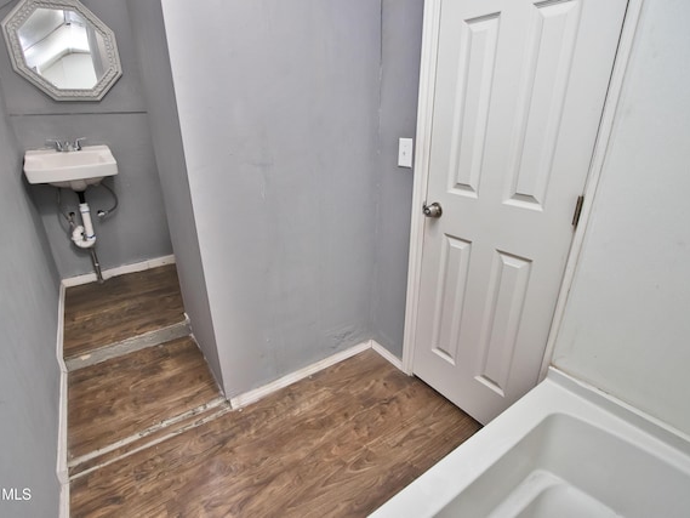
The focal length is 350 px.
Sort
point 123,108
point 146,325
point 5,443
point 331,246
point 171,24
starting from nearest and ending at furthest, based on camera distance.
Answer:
1. point 5,443
2. point 171,24
3. point 331,246
4. point 146,325
5. point 123,108

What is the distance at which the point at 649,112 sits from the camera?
0.90 meters

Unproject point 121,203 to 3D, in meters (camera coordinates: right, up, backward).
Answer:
(-1.87, 0.47, -2.92)

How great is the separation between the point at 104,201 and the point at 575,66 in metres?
3.19

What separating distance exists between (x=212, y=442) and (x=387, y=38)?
1925 mm

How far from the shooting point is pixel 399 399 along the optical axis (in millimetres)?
1741

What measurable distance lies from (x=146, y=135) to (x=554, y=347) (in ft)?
10.4

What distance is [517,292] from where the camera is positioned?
1.33 metres

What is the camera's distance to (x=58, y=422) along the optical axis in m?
1.49

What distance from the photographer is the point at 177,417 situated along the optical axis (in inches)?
64.1

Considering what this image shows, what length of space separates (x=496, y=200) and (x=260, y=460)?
1372 millimetres

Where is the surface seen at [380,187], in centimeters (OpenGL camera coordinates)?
(18, 36, -182)

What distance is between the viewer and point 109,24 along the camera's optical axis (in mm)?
2565

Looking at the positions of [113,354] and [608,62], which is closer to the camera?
[608,62]

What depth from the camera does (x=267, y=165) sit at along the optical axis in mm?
1464

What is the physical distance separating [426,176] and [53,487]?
1.78 meters

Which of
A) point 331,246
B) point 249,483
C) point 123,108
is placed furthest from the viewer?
point 123,108

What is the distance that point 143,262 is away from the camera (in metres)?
3.15

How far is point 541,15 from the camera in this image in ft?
3.49

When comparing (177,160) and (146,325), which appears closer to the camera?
(177,160)

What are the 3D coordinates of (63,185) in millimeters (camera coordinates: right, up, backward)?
(-1970, 516, -2424)

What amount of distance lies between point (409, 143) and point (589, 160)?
0.72m

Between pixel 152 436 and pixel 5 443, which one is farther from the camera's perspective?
pixel 152 436
